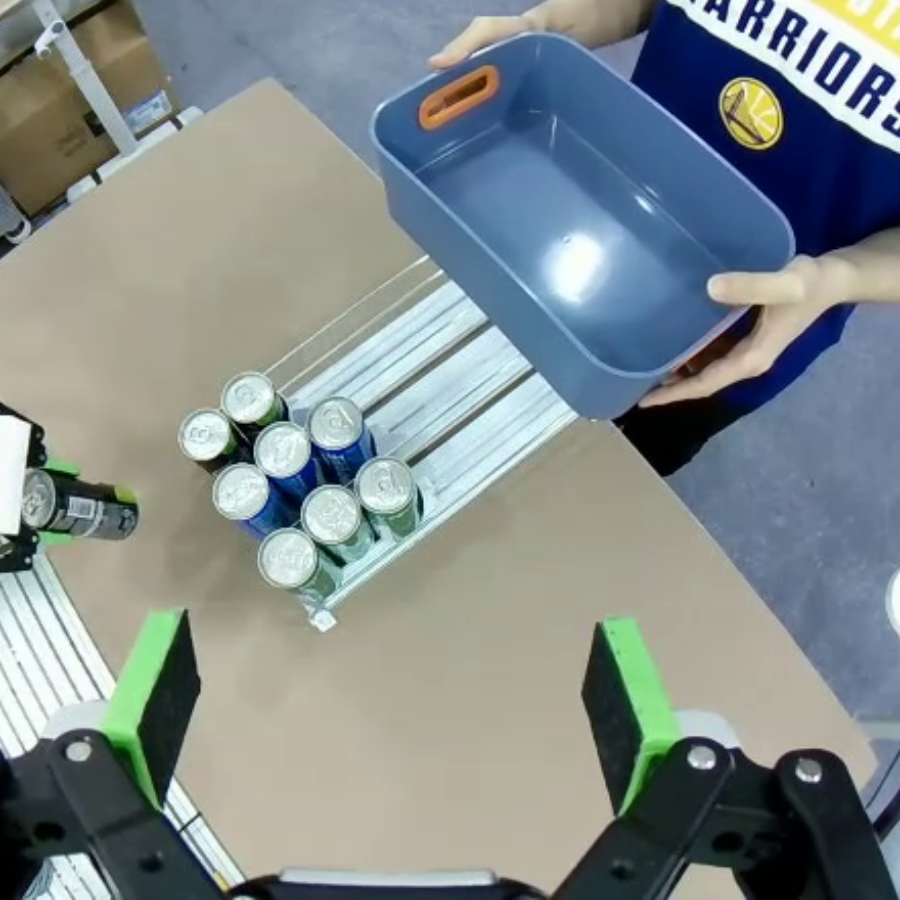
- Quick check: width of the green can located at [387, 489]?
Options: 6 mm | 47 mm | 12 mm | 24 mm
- 47 mm
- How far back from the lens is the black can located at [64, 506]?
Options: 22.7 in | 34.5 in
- 22.7 in
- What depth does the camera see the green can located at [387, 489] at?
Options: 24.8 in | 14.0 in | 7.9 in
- 24.8 in
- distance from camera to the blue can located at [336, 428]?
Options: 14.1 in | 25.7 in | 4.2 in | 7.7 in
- 25.7 in
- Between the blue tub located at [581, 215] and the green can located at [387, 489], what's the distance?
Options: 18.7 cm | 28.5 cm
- 28.5 cm
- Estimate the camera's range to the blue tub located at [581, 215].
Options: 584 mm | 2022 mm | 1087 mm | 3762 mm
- 584 mm
